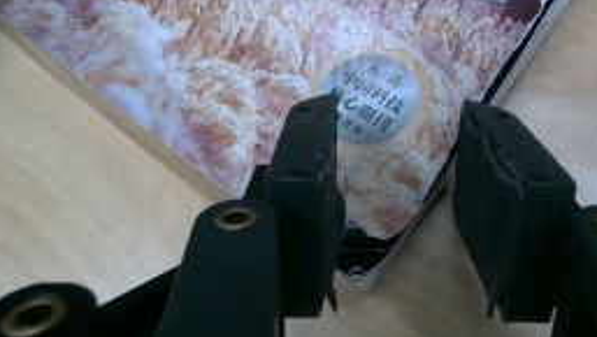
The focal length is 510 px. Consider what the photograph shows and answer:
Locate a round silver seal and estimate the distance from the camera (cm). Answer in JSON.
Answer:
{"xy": [368, 98], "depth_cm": 11.6}

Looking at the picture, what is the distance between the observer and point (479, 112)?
9.0 centimetres

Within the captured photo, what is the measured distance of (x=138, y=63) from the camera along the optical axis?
0.473 ft

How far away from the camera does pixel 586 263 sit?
0.06m

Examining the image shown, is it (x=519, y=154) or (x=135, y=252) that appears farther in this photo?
(x=135, y=252)

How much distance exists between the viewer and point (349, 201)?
0.11 metres

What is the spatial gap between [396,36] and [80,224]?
0.09 meters

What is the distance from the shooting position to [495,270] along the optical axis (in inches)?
3.09

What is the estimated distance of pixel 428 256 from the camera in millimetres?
108

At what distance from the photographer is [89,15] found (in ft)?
0.51

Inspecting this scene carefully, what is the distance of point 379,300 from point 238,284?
5.4 cm

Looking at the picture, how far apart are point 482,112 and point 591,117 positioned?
0.128 ft

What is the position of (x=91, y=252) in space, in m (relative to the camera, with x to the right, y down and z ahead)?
(-0.048, 0.019, 0.128)

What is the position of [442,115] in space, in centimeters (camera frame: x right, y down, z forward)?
(3.2, -1.2, 10.9)

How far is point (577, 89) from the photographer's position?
0.370 ft

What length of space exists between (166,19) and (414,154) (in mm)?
84

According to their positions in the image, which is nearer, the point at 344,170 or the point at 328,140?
the point at 328,140
